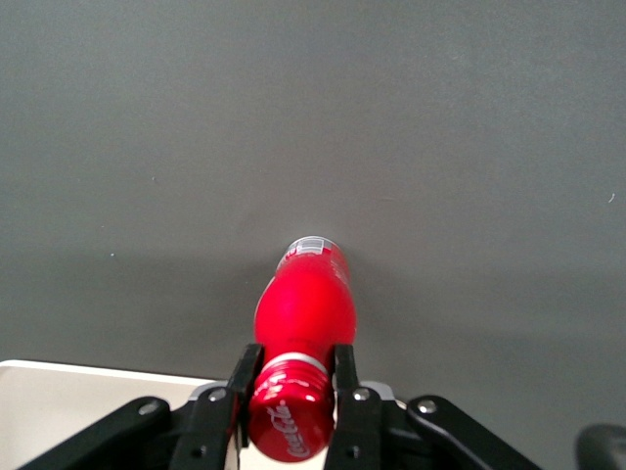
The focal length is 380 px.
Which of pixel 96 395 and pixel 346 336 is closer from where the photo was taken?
pixel 346 336

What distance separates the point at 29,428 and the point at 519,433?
16.46 inches

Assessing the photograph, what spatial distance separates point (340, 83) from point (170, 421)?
243 millimetres

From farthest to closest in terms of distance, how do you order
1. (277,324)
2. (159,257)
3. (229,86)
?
(159,257) > (229,86) > (277,324)

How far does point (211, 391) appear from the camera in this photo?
0.371 feet

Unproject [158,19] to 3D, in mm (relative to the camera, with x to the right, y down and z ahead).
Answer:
(-114, -156, 269)

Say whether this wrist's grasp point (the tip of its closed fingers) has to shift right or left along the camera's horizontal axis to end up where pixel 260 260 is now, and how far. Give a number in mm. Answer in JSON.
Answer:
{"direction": "left", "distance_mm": 35}

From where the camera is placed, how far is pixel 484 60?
270mm

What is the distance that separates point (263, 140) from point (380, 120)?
0.088 meters

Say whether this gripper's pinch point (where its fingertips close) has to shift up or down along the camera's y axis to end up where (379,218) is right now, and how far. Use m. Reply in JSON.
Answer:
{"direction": "up", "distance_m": 0.066}

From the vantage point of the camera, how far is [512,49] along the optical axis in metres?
0.268

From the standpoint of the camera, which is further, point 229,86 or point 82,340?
point 82,340

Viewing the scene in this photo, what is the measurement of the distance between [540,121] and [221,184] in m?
0.242

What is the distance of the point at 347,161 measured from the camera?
283 millimetres

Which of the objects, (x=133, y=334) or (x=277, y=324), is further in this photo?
(x=133, y=334)

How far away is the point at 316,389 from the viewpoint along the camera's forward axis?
11.8 cm

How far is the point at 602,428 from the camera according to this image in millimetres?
312

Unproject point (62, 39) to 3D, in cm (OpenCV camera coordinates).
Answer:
(-18.6, -14.3, 27.3)

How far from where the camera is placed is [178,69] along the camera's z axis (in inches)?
10.81

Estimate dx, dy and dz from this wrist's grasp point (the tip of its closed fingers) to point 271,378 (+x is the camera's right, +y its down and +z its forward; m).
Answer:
(-0.005, -0.008, -0.035)

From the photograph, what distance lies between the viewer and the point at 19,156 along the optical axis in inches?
11.29

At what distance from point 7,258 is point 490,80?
39.8 centimetres

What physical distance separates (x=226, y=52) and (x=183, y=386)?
26.6 centimetres

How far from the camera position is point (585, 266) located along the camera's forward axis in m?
0.292

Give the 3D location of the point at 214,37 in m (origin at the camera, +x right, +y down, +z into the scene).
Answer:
(-0.074, -0.143, 0.271)

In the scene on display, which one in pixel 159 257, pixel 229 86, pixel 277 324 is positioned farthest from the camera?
pixel 159 257

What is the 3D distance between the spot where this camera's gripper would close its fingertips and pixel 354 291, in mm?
150
